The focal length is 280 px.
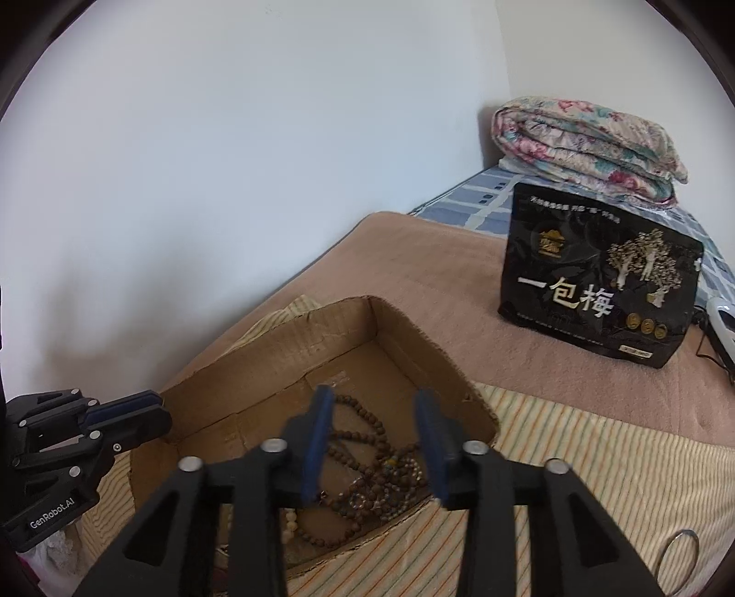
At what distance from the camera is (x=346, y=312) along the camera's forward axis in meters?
0.253

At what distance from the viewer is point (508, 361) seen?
0.834 feet

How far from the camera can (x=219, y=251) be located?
32.7 cm

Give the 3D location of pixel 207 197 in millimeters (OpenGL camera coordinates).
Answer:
(-200, 150, -285)

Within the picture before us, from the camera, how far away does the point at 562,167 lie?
2.223 feet

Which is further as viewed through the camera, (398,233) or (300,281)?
(398,233)

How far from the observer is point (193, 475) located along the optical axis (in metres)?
0.059

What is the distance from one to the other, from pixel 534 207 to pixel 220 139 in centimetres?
36.5

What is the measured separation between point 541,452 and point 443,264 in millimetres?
285

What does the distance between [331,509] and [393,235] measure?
1.352ft

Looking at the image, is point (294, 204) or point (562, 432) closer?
point (562, 432)

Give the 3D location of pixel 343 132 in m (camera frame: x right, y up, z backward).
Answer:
(-0.043, 0.313, -0.399)

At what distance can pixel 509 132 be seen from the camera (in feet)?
2.331

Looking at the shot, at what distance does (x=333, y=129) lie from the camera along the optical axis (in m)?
0.383

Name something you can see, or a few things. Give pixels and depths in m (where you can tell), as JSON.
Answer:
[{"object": "open cardboard box", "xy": [413, 340], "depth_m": 0.216}, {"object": "folded floral quilt", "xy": [588, 143]}, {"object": "thin ring", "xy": [680, 551]}, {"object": "black snack bag", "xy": [597, 294], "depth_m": 0.216}]

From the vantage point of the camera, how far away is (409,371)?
0.241m

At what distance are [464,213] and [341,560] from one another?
61.5 cm

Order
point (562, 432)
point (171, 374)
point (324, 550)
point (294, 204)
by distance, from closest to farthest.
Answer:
1. point (324, 550)
2. point (562, 432)
3. point (171, 374)
4. point (294, 204)
